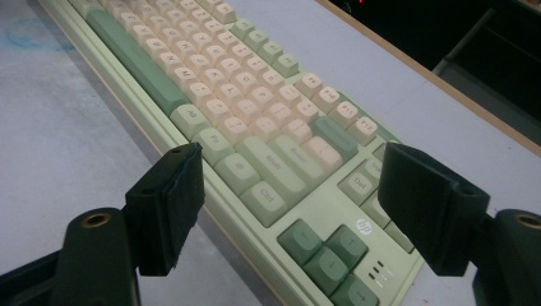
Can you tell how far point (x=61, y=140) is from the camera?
The z-distance from the camera to point (x=61, y=140) is 0.166 meters.
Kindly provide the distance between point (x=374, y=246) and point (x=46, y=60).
Taking depth into account, point (x=374, y=246) and point (x=46, y=60) are 0.259 meters apart.
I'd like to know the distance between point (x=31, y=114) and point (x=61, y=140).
Between point (x=31, y=114) and point (x=61, y=140), the distance is 0.029 meters.
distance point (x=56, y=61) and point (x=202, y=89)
The distance from point (x=56, y=61) to point (x=202, y=89) is 0.117 meters.
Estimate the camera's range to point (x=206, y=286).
In this image, the depth of point (x=206, y=286) is roughly 0.140 meters.
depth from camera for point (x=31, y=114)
From the lens, point (x=31, y=114) is about 0.171 meters away.
